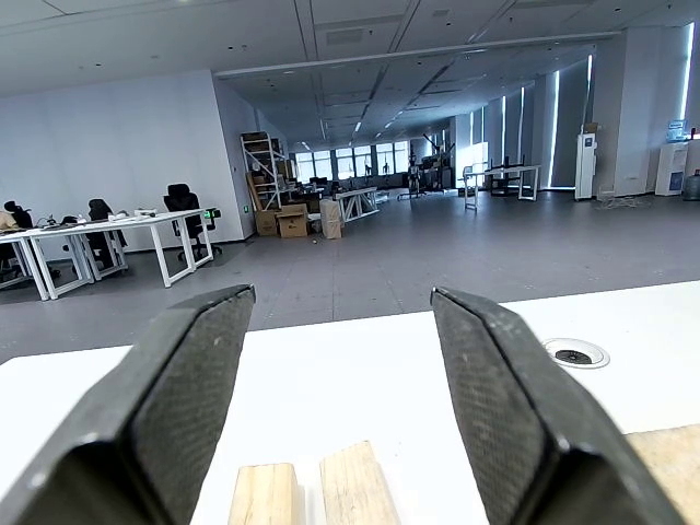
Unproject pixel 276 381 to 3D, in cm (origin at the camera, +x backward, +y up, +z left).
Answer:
(-34.1, -10.5, 7.5)

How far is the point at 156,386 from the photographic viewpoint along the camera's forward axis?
0.184ft

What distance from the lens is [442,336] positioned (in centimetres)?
9.2

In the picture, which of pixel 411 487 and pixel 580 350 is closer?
pixel 411 487

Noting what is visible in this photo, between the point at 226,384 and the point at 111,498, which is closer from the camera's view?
the point at 111,498

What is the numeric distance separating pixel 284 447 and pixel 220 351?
0.690 ft

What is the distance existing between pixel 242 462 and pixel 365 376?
0.134m

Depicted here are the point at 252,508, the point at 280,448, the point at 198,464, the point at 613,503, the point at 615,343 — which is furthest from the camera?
the point at 615,343

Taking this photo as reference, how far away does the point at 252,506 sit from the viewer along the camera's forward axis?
0.607 feet

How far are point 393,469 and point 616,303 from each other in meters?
0.381

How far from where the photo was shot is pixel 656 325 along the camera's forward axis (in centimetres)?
36.5

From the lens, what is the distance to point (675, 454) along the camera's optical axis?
18.3 centimetres

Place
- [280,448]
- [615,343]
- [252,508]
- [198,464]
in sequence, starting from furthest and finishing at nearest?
1. [615,343]
2. [280,448]
3. [252,508]
4. [198,464]

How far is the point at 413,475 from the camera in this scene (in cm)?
22.2

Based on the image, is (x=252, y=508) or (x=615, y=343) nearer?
(x=252, y=508)

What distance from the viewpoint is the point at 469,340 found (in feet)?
0.245

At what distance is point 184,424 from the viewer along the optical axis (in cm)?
6.3

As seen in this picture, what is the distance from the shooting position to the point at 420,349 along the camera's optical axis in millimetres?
370

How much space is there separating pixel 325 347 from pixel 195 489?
33.5 cm

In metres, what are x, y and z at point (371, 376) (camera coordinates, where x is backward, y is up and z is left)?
(-0.332, -0.098, -0.022)

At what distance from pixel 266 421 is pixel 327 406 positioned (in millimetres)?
54

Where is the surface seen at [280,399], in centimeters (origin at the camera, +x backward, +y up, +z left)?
(-31.2, -11.4, 6.5)

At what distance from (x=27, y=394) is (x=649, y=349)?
2.142 feet
